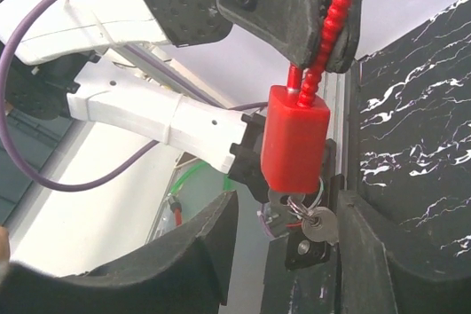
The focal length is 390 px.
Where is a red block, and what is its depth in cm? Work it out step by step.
Pixel: (295, 123)
Opposite edges: (286, 192), (299, 106)
Size in pixels = √((299 - 286)² + (192 - 106)²) = 87 px
Real size ≈ 3.0 cm
Depth = focal length · real size / size in pixels = 390 · 3.0 / 87 = 13.4 cm
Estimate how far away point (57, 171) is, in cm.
211.4
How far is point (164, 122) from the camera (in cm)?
43.8
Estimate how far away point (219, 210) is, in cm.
11.5
